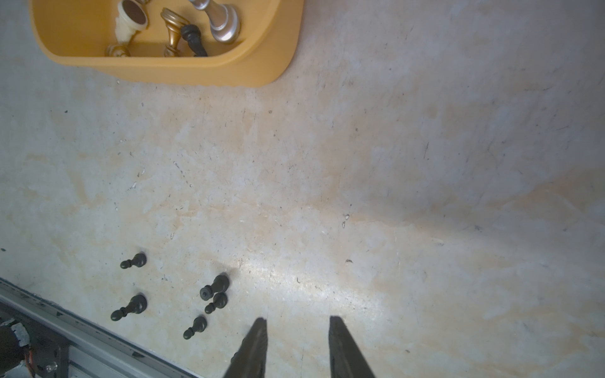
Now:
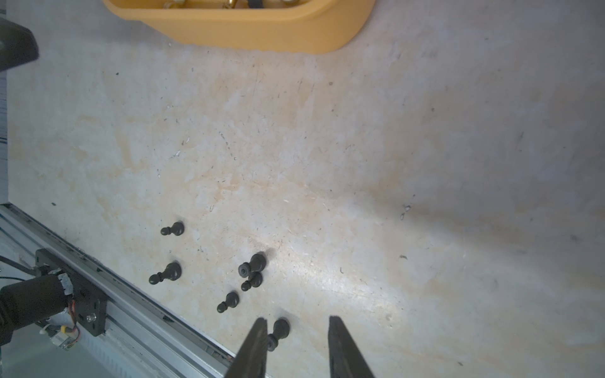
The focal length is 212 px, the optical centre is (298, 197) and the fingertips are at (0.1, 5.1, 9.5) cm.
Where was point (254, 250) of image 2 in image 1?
[217, 271]
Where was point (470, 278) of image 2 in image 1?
[405, 272]
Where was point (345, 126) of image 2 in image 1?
[287, 148]
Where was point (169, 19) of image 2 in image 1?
[112, 66]
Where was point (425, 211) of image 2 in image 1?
[361, 217]
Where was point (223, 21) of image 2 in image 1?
[163, 67]
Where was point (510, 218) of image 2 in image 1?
[428, 216]
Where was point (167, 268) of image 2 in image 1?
[131, 301]
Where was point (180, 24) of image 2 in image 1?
[123, 68]
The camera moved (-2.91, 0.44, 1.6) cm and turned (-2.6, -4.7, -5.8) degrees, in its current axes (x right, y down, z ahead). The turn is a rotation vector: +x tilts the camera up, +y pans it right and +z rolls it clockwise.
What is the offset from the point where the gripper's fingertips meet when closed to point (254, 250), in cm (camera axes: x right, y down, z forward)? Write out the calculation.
Match in image 1: (217, 271)
Lens distortion: small
Without the rotation = (217, 271) rotated by (2.6, 4.7, 5.8) degrees = (231, 251)
Shift in x = 231 - 254 = -23 px
Pixels from centre = 231 - 298 = -67 px
Depth = (focal length * move right - pixels from centre * move ahead) / shift = (212 * (-2.91) - (-67) * 1.6) / (-23) = (-616.92 - (-107.2)) / (-23) = -509.72 / (-23) = 22.2 cm
Right of the camera: about -4.6 cm
Down from the camera: about 5.2 cm
From the fingertips = (right, down, depth) - fingertips = (-4.6, 5.2, 22.2) - (0.1, 5.1, 9.5) = (-4.7, 0.1, 12.7) cm
Between the fingers? no
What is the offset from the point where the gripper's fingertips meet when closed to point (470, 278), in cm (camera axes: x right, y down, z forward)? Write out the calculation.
Match in image 1: (405, 272)
Lens distortion: small
Without the rotation = (405, 272) rotated by (2.6, 4.7, 5.8) degrees = (418, 276)
Shift in x = 418 - 470 = -52 px
Pixels from centre = 418 - 298 = 120 px
Depth = (focal length * move right - pixels from centre * move ahead) / shift = (212 * (-2.91) - 120 * 1.6) / (-52) = (-616.92 - 192) / (-52) = -808.92 / (-52) = 15.6 cm
Right of the camera: about 12.6 cm
Down from the camera: about 5.6 cm
From the fingertips = (right, down, depth) - fingertips = (12.6, 5.6, 15.6) - (0.1, 5.1, 9.5) = (12.5, 0.5, 6.1) cm
Between the fingers? no
